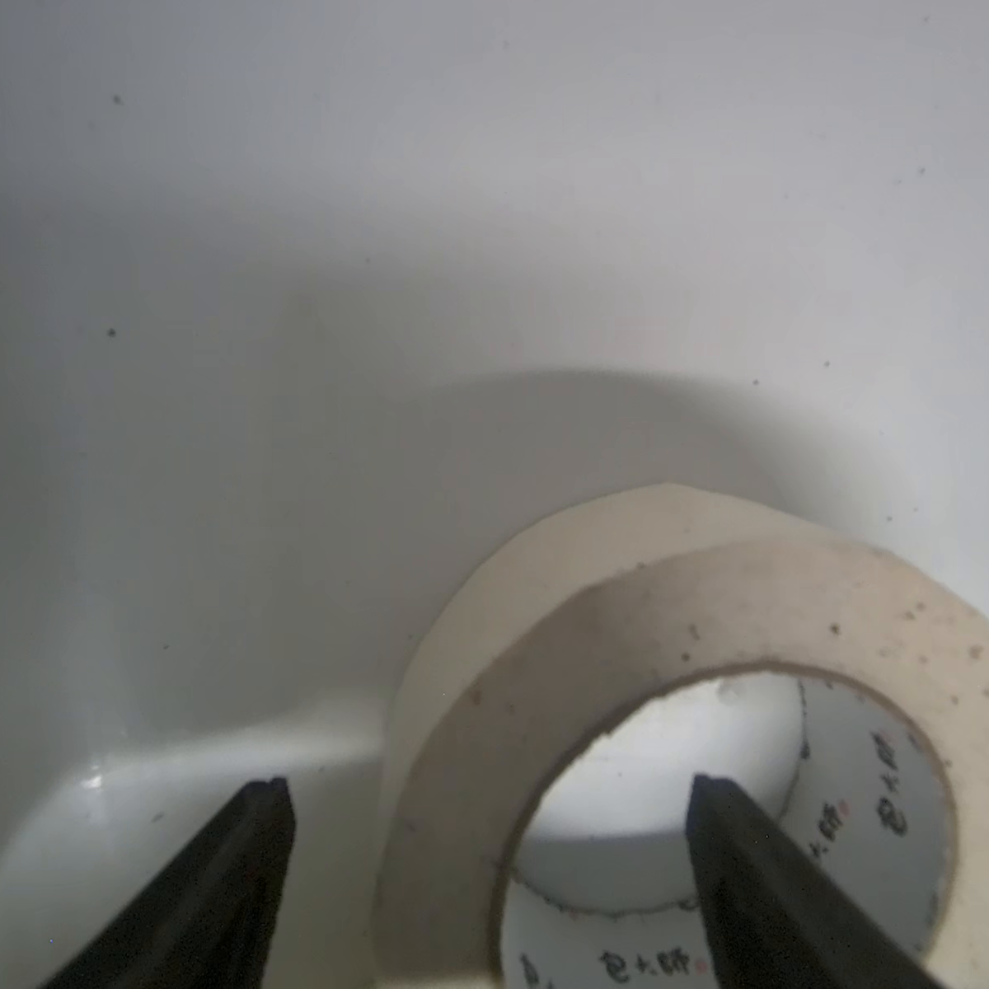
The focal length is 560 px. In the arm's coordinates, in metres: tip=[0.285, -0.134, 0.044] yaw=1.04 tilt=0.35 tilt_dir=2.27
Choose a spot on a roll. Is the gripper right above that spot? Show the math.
Roll: at (763, 600)
Where the gripper would land: (482, 807)
Gap right in the image ≈ 0.040 m
Gap up in the image ≈ 0.037 m
Image right, in the arm's axes = (cos(yaw), sin(yaw)) = (cos(1.04), sin(1.04)) = (0.506, 0.862)
Image up, in the arm's axes = (-sin(yaw), cos(yaw)) = (-0.862, 0.506)
Move = gap right × image right + gap up × image up = 0.040 × (0.506, 0.862) + 0.037 × (-0.862, 0.506) = (-0.012, 0.053) m
Goal = tip + move = (0.285, -0.134) + (-0.012, 0.053) = (0.273, -0.081) m
Length of the move = √((-0.012)² + 0.053²) = 0.054 m
Lined up (within 0.02 m)? 0.054 ≥ 0.02, so no
